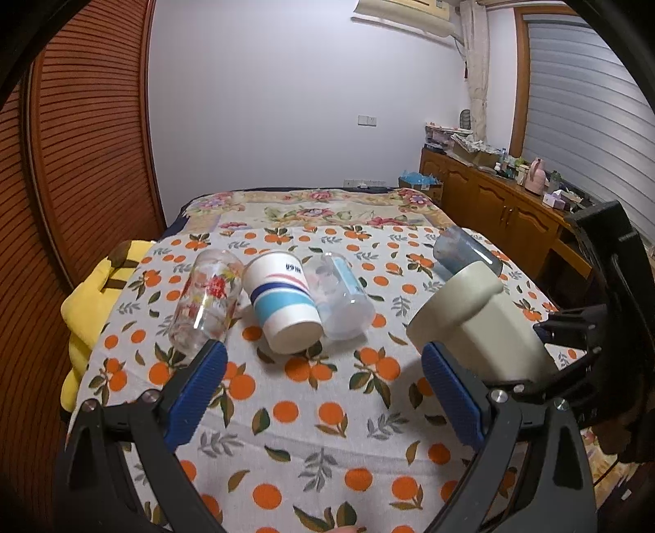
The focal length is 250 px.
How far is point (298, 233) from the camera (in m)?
0.431
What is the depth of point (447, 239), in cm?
34.1
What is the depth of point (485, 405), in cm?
6.2
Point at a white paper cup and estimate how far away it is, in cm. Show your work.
Position in the image: (274, 278)
Edge pixels: (264, 254), (298, 351)
Apparent span = √((298 − 264)² + (351 − 254)²) = 103 px
True span ≈ 10.0 cm
Distance from the camera = focal length × true span / apparent span = 250 × 10.0 / 103 = 24.3 cm
